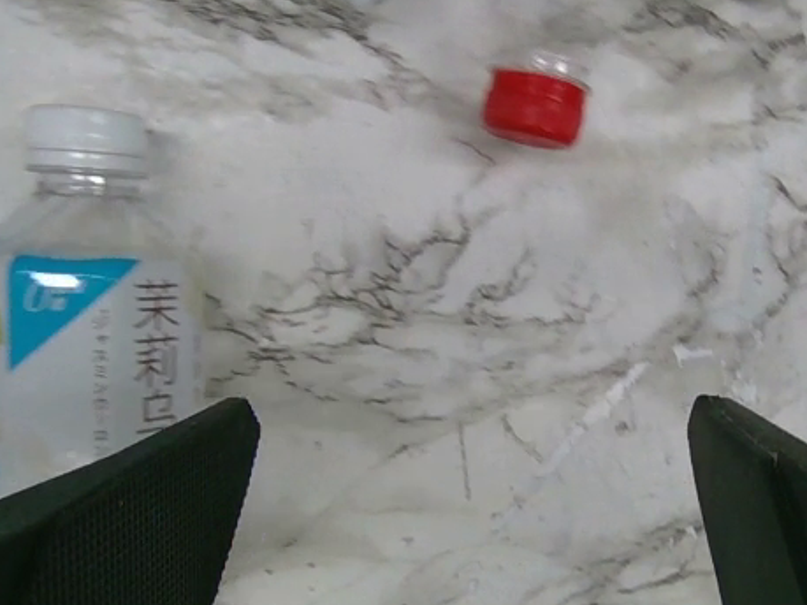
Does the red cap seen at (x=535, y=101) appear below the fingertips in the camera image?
no
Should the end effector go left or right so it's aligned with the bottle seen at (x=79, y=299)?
left
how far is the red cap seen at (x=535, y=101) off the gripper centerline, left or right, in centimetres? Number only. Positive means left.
-1.7
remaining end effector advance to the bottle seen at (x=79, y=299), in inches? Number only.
1.8
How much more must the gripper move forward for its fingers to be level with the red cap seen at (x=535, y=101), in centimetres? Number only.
11.8
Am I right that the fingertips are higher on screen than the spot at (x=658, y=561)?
yes
